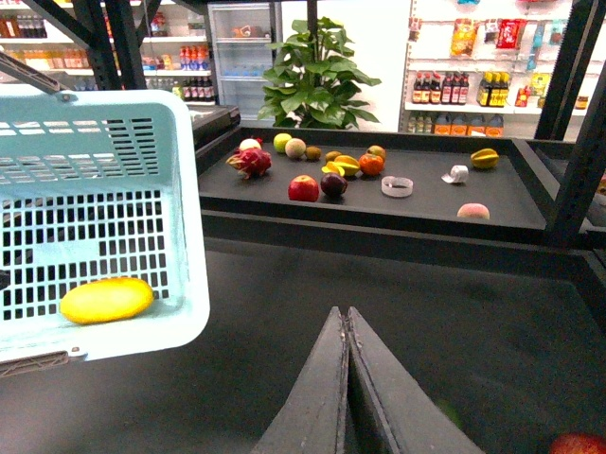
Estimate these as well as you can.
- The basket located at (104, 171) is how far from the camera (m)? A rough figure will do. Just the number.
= 0.54
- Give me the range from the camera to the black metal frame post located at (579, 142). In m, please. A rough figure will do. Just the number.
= 0.72
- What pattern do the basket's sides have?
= They have a grid of narrow vertical slots.
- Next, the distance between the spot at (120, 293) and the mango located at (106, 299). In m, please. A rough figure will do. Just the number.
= 0.02
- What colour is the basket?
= The basket is pale blue-green.
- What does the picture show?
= A grey gripper points over a dark display counter in a shop-like scene, with a tilted basket holding a yellow item, assorted fruit-like items on a raised section, and shelves of bottles and a leafy plant behind.
